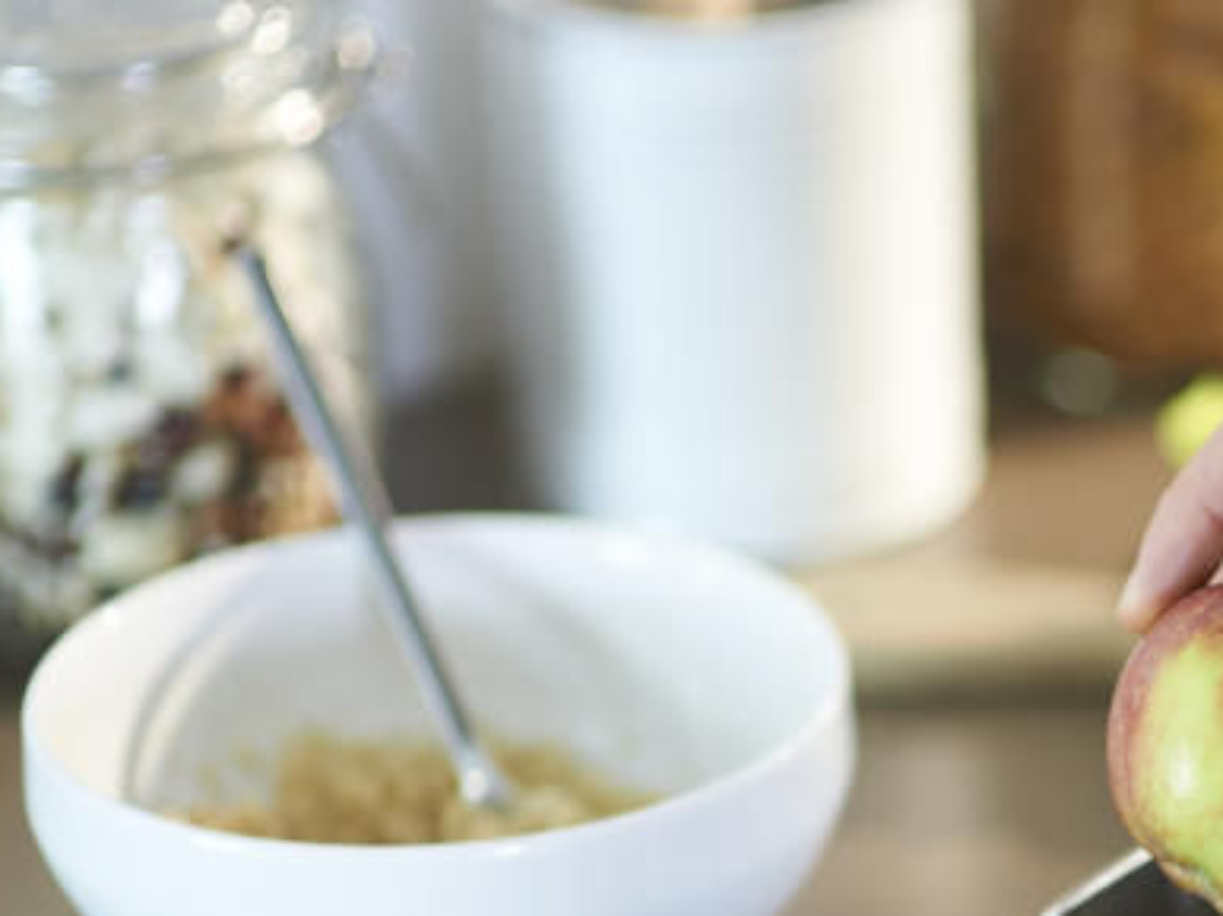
1. Please report the distance between the lens and the white ceramic bowl at x=480, y=908. I need it in cm. Just the number.
96.2
2. Say the depth of the metal spoon at x=378, y=543. I need it in cm. Just the number.
106.0
3. please estimate depth for point x=1154, y=213
I need it in cm. Just the number.
130.5
4. What depth would a depth sensor at the camera report for point x=857, y=464? I need it in cm. Just the number.
123.7
5. the depth at point x=872, y=251? I need it in cm. Just the number.
120.9
6. distance from camera to point x=1202, y=549? I need it in cm. Just the number.
97.1
7. What is the Euclidean distance between the metal spoon at x=378, y=543 and the white ceramic bowl at x=480, y=908? I need it in cm. Just the number.
13.0
